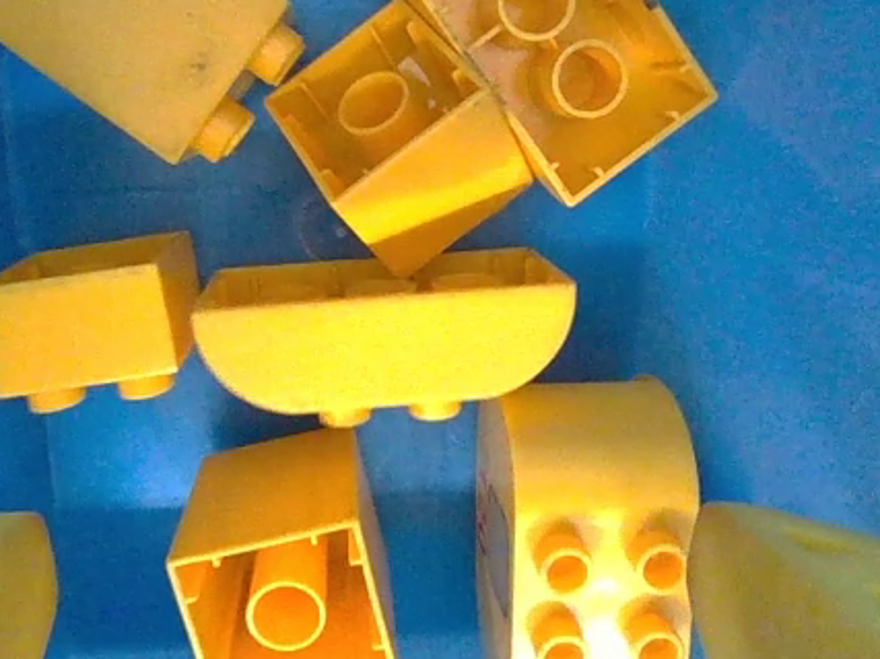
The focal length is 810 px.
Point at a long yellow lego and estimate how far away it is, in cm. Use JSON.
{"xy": [334, 340], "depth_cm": 13.1}
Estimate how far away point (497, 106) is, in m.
0.129
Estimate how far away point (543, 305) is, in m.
0.130
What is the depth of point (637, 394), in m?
0.144
